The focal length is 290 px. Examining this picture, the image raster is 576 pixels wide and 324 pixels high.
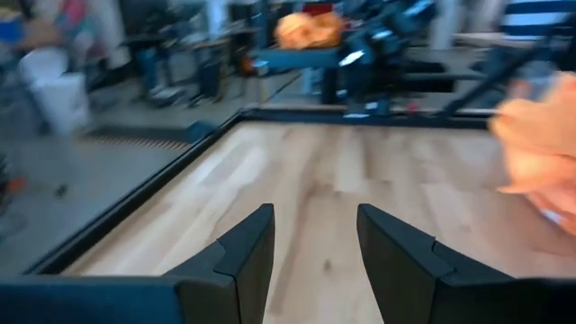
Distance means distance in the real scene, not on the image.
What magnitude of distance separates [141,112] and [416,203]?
462.9cm

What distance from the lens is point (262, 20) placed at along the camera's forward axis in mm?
1094

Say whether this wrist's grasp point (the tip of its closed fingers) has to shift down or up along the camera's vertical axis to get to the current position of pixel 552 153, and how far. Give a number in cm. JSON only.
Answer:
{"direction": "up", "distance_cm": 3.2}

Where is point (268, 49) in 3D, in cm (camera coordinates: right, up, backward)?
(-8.3, 43.3, -109.5)

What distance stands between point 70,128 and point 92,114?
0.77 metres

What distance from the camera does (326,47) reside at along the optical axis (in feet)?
3.46

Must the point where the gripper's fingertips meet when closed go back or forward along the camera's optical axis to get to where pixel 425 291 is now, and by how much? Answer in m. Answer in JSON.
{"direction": "back", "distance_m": 0.047}

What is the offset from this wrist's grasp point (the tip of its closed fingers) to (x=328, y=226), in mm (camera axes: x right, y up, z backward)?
(37, -58, -258)

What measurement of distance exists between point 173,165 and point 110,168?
252.1 cm

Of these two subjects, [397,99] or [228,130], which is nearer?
[228,130]

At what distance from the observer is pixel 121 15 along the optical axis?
13.447ft

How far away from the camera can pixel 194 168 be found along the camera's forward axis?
1.730ft

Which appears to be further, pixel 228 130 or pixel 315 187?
pixel 228 130

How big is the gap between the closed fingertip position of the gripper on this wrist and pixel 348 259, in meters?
0.23

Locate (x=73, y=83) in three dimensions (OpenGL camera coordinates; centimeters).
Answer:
(-259.7, 97.9, -344.8)

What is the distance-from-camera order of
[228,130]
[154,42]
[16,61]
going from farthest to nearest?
[154,42] > [16,61] > [228,130]

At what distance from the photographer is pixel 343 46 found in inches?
21.84

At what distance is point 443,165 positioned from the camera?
0.51 meters

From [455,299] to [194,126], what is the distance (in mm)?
673

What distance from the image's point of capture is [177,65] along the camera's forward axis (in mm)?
5132

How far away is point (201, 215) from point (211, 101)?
186.37 inches

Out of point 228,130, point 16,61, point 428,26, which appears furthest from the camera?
point 16,61

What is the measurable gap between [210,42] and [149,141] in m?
2.69

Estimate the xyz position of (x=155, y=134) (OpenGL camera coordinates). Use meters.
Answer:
(-1.589, 0.359, -3.411)

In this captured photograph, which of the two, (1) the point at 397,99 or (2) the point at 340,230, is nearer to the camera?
(2) the point at 340,230

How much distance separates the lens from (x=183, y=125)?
367.2cm

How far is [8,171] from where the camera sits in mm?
2497
